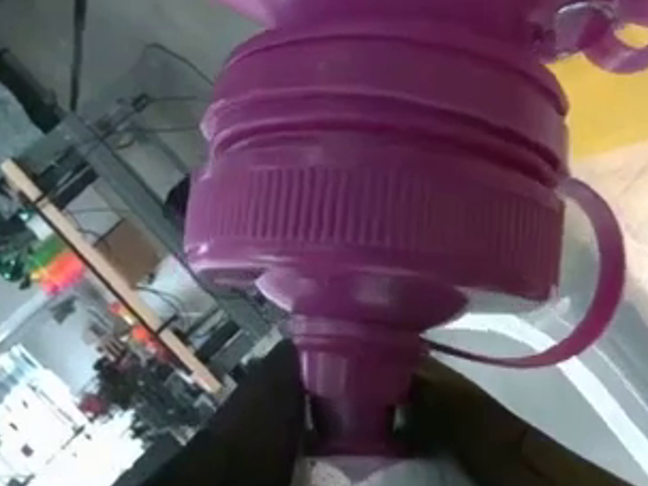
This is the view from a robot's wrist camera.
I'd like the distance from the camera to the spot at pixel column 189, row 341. 2.9 m
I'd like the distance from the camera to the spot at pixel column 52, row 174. 2.8 m
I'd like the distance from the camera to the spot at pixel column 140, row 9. 3.0 m
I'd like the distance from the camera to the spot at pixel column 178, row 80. 3.2 m
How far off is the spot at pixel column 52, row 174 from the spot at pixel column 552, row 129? 3.0 m
